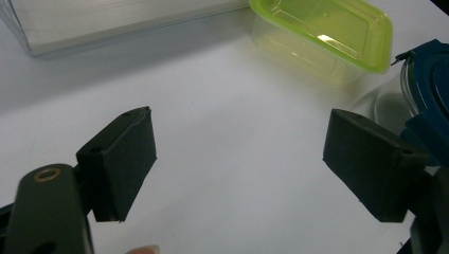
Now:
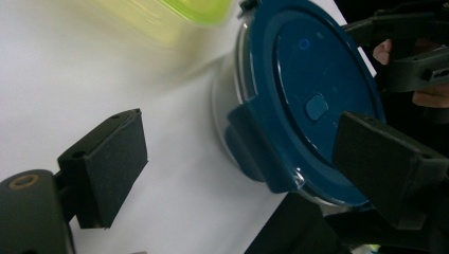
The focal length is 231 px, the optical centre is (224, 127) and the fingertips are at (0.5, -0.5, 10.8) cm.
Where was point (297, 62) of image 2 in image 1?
out of view
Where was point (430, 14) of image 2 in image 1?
out of view
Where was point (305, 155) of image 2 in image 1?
out of view
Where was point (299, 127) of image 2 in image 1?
out of view
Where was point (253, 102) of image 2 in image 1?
[426, 113]
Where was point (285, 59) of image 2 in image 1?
[442, 84]
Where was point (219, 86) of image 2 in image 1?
[377, 109]
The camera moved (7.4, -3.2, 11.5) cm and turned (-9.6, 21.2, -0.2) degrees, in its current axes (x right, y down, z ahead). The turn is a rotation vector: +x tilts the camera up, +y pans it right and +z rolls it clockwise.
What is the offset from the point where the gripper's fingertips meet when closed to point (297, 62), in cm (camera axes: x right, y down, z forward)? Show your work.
In image 1: out of view, so can't triangulate
Depth ≈ 14.6 cm
Right of the camera = (x - centre x) * depth / focal length = (297 - 224) * 14.6 / 231 = 4.6 cm
Down from the camera = (y - centre y) * depth / focal length = (62 - 127) * 14.6 / 231 = -4.1 cm
Offset = (right, down, depth) - fingertips = (4.6, -4.1, 14.6) - (0.5, -0.5, 10.8) = (4.1, -3.6, 3.8) cm
Between the fingers? no
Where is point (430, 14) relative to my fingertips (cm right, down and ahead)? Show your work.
In image 1: out of view, so can't triangulate
Depth ≈ 20.6 cm
Right of the camera ≈ 18.5 cm
Down from the camera ≈ -10.2 cm
Offset = (right, down, depth) - fingertips = (18.5, -10.2, 20.6) - (0.5, -0.5, 10.8) = (18.0, -9.7, 9.8) cm
Between the fingers? no
